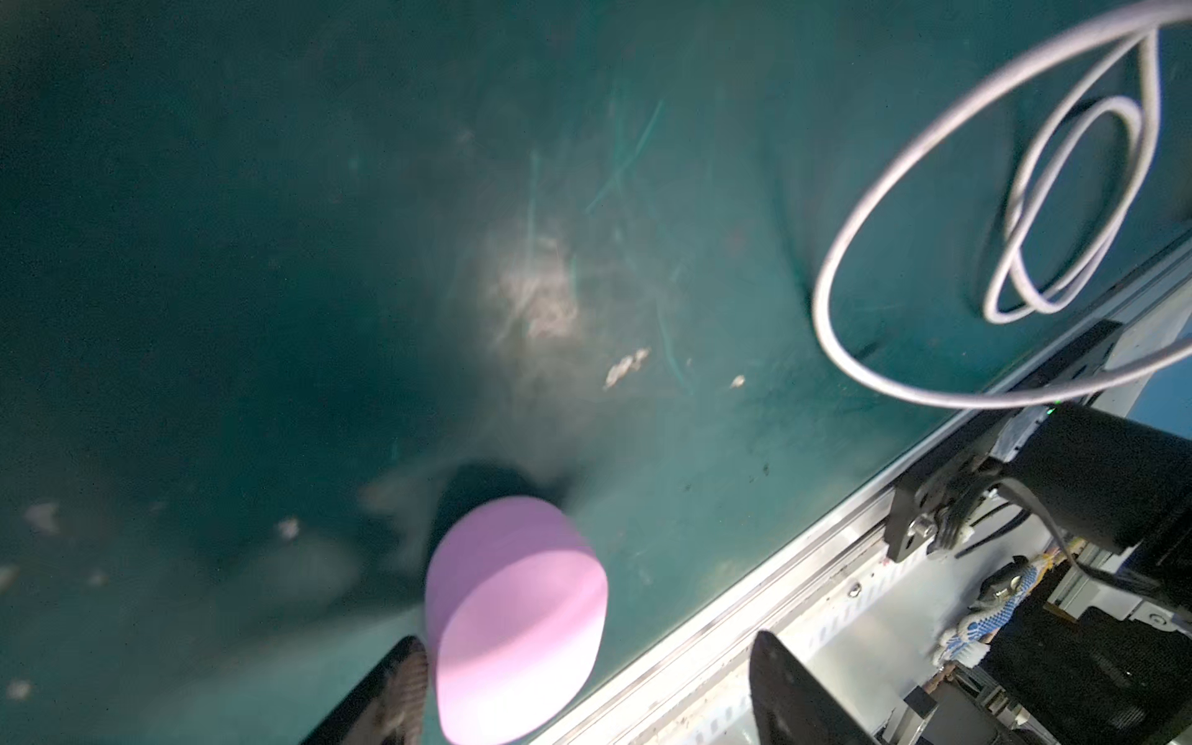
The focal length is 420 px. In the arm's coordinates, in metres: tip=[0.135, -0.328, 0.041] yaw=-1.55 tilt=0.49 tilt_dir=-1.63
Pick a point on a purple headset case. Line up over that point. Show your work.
Purple headset case: pixel (513, 619)
Going straight down, the gripper lands at: (582, 631)
Gap right in the image: about -0.015 m
Gap up in the image: about 0.011 m
Image right, in the arm's axes = (cos(yaw), sin(yaw)) = (cos(-1.55), sin(-1.55)) = (0.021, -1.000)
Image up, in the arm's axes = (-sin(yaw), cos(yaw)) = (1.000, 0.021)
Move = gap right * image right + gap up * image up = -0.015 * (0.021, -1.000) + 0.011 * (1.000, 0.021) = (0.011, 0.015) m
Target = tip + move = (0.135, -0.328) + (0.011, 0.015) = (0.146, -0.313) m
Distance to move = sqrt(0.011^2 + 0.015^2) = 0.019 m
Lined up to begin with (within 0.02 m)? 0.019 < 0.02, so yes
